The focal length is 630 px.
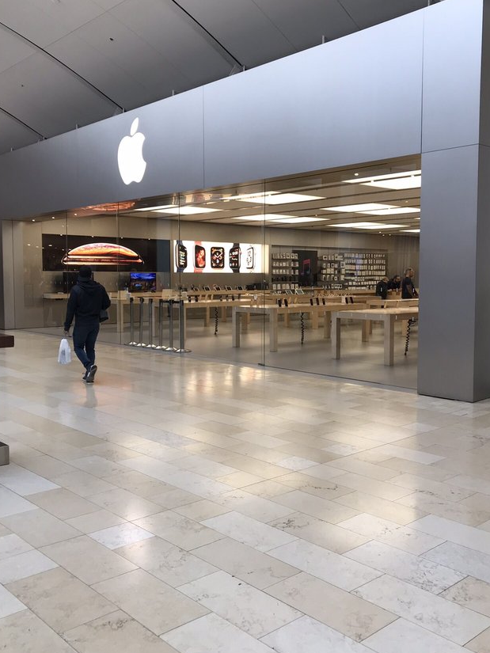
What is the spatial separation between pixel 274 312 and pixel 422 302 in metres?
2.92

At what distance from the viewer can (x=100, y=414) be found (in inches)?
277

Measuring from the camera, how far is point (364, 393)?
825cm

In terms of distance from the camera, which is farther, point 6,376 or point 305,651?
point 6,376

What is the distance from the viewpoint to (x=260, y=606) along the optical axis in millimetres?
2953

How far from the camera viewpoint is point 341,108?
335 inches

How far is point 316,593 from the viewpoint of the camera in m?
3.09

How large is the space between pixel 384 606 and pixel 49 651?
1.50 meters

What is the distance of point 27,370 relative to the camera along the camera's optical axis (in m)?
10.2

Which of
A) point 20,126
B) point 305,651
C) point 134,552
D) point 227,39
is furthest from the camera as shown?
point 20,126

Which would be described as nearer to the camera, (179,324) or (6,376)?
(6,376)

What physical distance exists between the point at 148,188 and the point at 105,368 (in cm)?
371

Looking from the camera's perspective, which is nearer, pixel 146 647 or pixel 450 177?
pixel 146 647

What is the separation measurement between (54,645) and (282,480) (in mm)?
2371

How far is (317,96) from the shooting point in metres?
8.85

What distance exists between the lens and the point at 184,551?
3554 mm

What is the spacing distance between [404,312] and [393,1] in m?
4.94

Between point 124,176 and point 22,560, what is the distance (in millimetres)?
10226

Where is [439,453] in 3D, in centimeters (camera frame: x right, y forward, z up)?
(168, 546, -109)

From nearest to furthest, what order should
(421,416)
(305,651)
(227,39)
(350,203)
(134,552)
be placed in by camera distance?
(305,651) < (134,552) < (421,416) < (350,203) < (227,39)

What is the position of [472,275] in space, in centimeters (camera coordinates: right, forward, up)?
(265, 734, 60)

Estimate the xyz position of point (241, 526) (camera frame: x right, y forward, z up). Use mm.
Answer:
(-24, 3899, -1233)

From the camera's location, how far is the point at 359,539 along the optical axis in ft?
12.1
